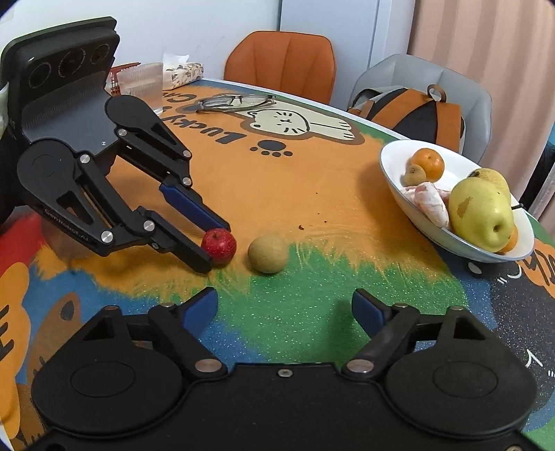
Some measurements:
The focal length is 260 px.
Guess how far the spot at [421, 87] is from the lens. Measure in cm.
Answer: 64.8
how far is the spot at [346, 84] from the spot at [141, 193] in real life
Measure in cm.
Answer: 101.3
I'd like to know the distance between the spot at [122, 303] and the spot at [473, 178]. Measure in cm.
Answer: 29.3
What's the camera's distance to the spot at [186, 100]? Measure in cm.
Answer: 47.2
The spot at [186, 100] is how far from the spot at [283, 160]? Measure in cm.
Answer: 33.3
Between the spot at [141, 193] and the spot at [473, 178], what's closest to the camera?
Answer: spot at [473, 178]
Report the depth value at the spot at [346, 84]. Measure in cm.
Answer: 95.6
